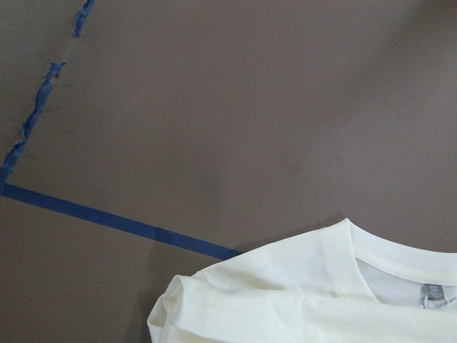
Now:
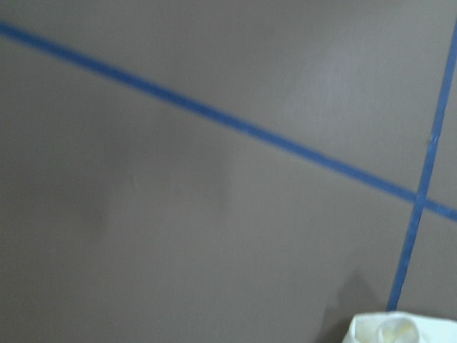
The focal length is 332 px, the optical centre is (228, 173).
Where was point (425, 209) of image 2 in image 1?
out of view
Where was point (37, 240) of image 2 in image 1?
out of view
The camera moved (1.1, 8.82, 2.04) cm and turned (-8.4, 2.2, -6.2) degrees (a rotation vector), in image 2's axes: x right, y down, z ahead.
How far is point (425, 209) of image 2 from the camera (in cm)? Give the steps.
Same point in image 1: out of view, so can't triangulate
Depth: about 29.7 cm
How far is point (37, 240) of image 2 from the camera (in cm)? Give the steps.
Same point in image 1: out of view, so can't triangulate
Depth: about 22.7 cm
